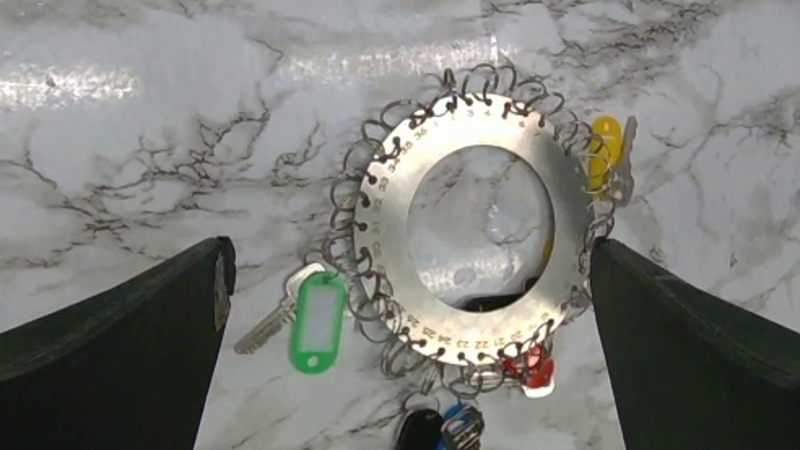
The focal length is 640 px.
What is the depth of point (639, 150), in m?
0.38
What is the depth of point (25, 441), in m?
0.07
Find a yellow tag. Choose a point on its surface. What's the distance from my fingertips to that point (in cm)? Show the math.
Where the fingertips would meet: at (409, 253), depth ~ 14.9 cm
Yellow tag: at (604, 161), depth ~ 36.7 cm
Forward = object depth - fingertip depth = 36.7 - 14.9 = 21.8 cm
Right of the fingertips ~ 10.3 cm
Down from the fingertips ~ -2.6 cm
Total distance = sqrt(forward**2 + right**2 + down**2) = sqrt(21.8**2 + 10.3**2 + (-2.6)**2) = 24.3 cm
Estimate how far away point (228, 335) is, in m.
0.28
